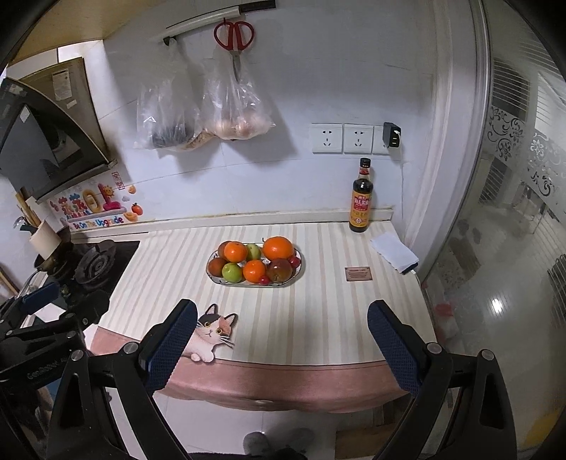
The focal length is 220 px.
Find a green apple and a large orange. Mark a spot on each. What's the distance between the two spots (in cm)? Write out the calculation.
Green apple: pixel (230, 270), depth ≈ 54.9 cm
Large orange: pixel (276, 246), depth ≈ 58.2 cm
Gap in the image plane ≈ 13.1 cm
Depth gap = 58.2 - 54.9 = 3.3 cm
Straight-line distance = sqrt(gap in the image plane^2 + depth gap^2) = sqrt(13.1^2 + 3.3^2) = 13.5 cm
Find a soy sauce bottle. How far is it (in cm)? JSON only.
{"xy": [362, 187], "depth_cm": 59.2}
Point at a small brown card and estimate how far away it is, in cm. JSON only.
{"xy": [354, 274], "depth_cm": 58.0}
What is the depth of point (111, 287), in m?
0.61
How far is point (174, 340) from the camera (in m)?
0.08
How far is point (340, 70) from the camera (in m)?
0.41
